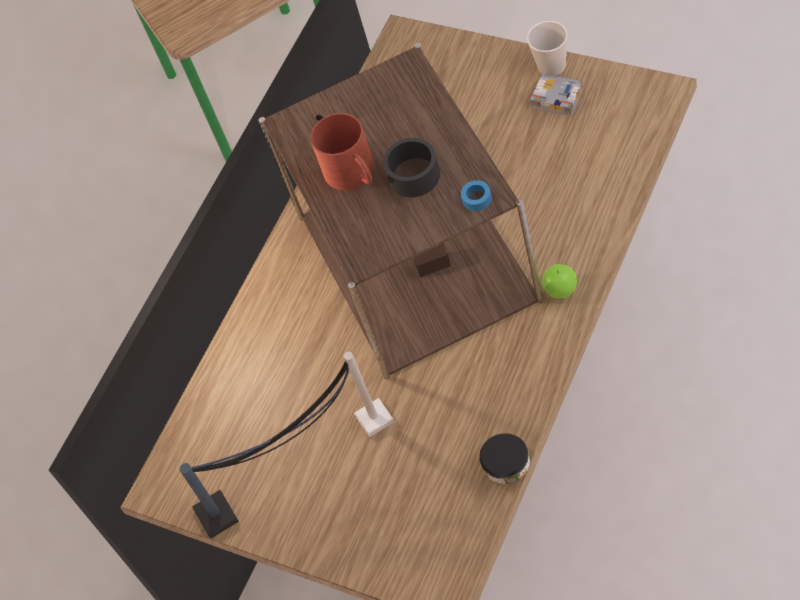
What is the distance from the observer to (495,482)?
276.9 centimetres

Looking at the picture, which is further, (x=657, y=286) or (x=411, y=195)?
(x=657, y=286)

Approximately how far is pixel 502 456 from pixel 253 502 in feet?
1.486

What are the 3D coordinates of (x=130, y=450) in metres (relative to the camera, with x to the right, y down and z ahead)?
(-0.513, 0.286, 3.046)

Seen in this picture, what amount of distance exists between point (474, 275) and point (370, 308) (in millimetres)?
205

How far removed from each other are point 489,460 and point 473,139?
557 millimetres

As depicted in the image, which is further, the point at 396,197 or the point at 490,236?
the point at 490,236

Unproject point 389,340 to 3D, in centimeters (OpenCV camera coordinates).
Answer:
(-1.9, 7.5, 296.1)

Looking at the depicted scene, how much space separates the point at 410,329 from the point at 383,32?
74.9cm

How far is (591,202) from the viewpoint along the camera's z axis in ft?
10.012

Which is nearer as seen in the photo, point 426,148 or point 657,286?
point 426,148

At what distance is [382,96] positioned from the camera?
9.440 ft

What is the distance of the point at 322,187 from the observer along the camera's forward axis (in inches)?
109.91

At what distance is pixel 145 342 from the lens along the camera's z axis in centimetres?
299.3

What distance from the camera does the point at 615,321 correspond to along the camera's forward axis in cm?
389.3

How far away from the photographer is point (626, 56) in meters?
4.327

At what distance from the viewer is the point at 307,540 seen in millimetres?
2782
